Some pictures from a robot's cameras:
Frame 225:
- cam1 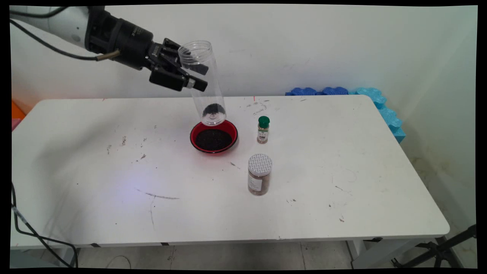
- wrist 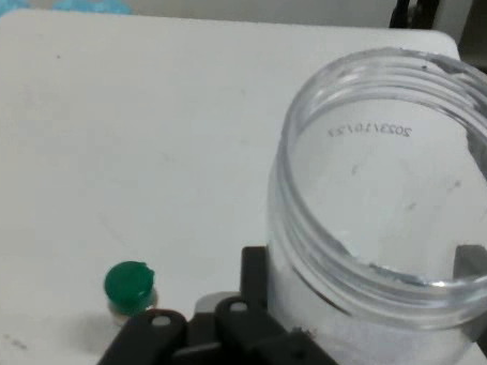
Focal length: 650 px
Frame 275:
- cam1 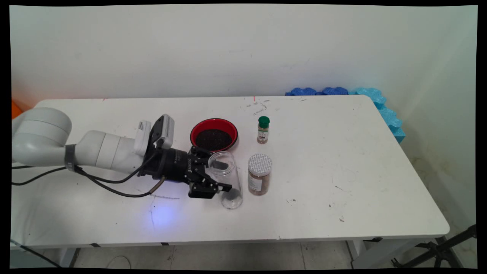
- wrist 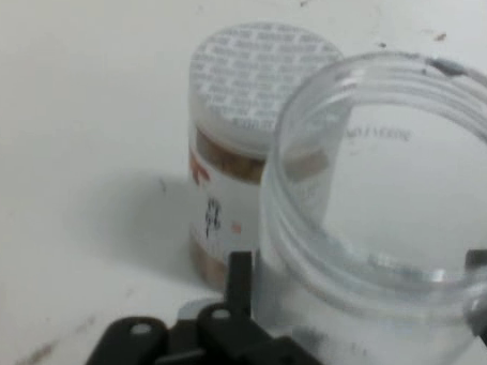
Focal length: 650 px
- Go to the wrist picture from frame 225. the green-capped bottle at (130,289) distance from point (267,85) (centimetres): 38.4
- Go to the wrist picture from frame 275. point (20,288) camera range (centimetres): 31.9
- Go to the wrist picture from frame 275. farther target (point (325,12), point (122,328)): point (325,12)
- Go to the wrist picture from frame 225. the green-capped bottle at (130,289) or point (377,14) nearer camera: green-capped bottle at (130,289)
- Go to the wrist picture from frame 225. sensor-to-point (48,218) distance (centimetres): 65.1
